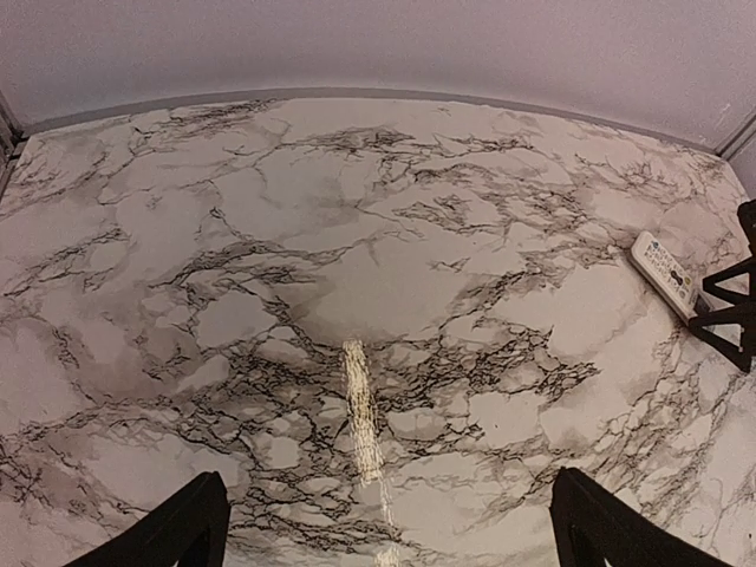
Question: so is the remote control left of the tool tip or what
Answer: no

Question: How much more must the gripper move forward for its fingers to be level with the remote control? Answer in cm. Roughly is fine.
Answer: ~26 cm

